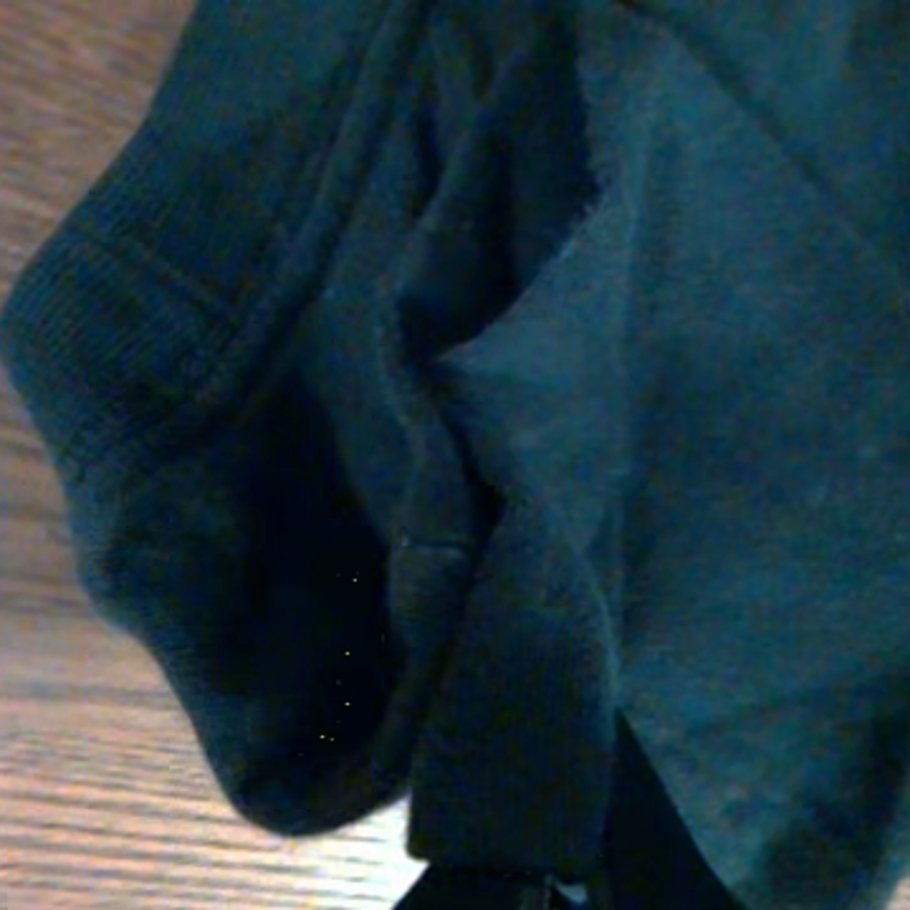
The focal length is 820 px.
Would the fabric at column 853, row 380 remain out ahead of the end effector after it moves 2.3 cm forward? Yes
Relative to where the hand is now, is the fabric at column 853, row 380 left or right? right
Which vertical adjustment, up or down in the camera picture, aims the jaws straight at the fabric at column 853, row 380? up
